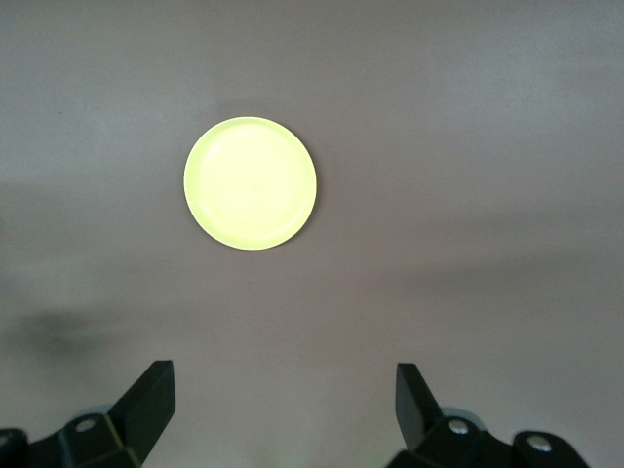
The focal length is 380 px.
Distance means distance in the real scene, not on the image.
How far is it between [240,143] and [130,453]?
46.4 cm

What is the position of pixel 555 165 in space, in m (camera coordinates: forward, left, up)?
(0.521, -0.335, 0.098)

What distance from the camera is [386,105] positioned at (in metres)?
0.509

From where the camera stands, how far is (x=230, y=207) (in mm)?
541

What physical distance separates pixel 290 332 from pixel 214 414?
19.5 cm

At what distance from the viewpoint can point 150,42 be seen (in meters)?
0.498

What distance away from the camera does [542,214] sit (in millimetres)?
535

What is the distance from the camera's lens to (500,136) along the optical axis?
514 mm

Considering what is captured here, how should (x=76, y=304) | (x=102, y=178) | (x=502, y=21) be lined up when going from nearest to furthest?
1. (x=502, y=21)
2. (x=102, y=178)
3. (x=76, y=304)

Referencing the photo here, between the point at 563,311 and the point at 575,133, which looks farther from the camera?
the point at 563,311

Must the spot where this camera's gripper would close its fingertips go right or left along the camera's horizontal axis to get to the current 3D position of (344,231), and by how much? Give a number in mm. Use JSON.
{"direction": "right", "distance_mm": 55}

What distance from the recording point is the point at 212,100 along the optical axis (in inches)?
20.17

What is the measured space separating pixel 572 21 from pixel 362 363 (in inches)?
21.74

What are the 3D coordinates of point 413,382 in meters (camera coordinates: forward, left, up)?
(0.128, -0.034, -0.050)

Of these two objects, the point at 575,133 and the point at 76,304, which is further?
the point at 76,304

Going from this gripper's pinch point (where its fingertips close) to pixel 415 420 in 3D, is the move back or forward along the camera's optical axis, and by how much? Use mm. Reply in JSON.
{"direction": "back", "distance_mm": 45}

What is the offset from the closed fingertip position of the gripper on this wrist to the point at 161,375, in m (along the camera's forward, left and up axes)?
(-0.028, 0.045, 0.009)

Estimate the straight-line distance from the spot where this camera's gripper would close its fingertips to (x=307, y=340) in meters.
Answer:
0.434

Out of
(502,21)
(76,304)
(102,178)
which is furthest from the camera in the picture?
(76,304)

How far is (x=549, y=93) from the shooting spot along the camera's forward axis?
501mm

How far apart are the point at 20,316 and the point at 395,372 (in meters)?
0.596

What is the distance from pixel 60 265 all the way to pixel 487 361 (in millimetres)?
672

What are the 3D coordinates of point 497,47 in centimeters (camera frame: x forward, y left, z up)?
(49.0, -24.1, 24.7)

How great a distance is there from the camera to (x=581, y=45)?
0.488 meters

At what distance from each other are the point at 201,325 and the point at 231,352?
6.4 centimetres

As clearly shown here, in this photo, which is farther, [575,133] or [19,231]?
[19,231]

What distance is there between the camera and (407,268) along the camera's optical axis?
21.93 inches
